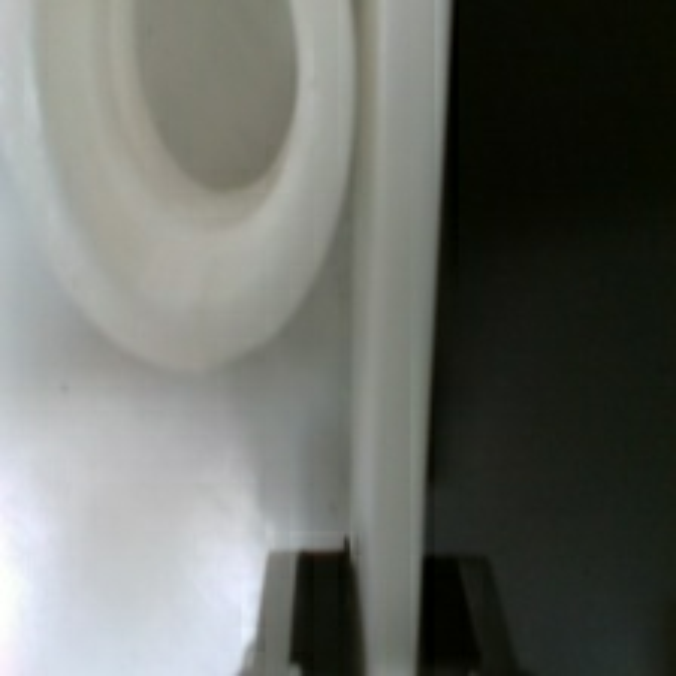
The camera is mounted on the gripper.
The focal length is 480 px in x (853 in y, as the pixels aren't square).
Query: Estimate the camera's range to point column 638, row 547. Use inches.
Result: 4.2 inches.
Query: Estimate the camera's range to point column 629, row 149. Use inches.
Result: 3.4 inches.
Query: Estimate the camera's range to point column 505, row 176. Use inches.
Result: 3.3 inches.
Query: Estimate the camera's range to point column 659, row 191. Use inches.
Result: 3.4 inches.
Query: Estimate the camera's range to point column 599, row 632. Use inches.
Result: 4.4 inches.
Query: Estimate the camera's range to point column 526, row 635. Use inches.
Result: 4.3 inches.
